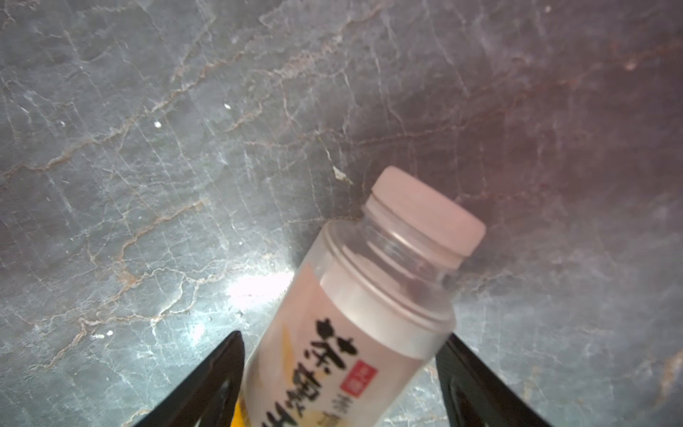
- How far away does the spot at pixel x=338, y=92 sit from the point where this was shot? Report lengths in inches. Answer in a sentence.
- The spot at pixel x=338, y=92 is at a depth of 4.4 inches.
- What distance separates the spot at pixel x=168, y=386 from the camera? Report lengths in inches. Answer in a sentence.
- From where the picture was taken, the spot at pixel x=168, y=386 is about 6.0 inches away.
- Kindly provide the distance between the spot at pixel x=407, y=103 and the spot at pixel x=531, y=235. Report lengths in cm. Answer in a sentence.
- The Euclidean distance from the spot at pixel x=407, y=103 to the spot at pixel x=531, y=235 measures 8.4 centimeters.
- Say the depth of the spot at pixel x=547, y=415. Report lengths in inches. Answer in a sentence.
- The spot at pixel x=547, y=415 lies at roughly 5.2 inches from the camera.
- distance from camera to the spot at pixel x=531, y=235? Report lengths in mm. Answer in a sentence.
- The depth of the spot at pixel x=531, y=235 is 115 millimeters.
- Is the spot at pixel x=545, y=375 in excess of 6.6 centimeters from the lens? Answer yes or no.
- Yes.
